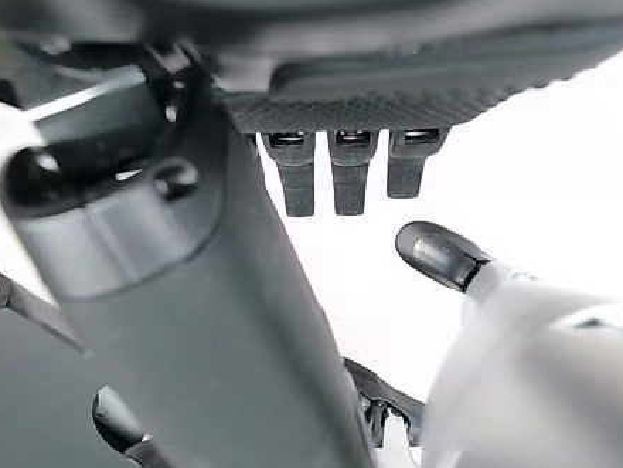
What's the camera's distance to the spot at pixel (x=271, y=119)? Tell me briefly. The camera is separated from the spot at pixel (x=271, y=119) by 8.6 cm.
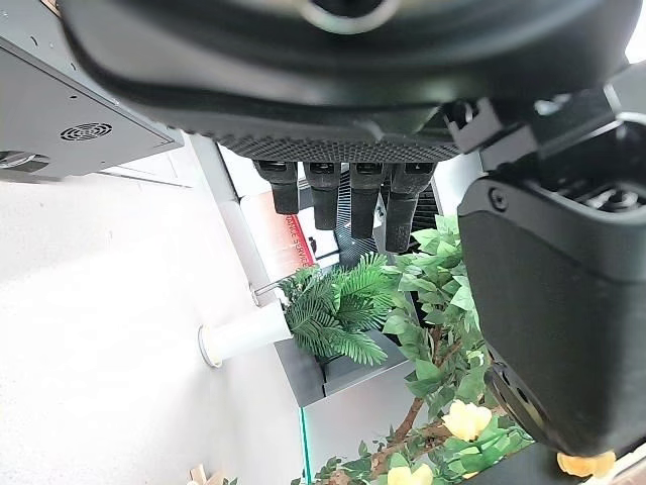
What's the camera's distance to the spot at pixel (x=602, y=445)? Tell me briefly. The camera is separated from the spot at pixel (x=602, y=445) by 7.6 cm.
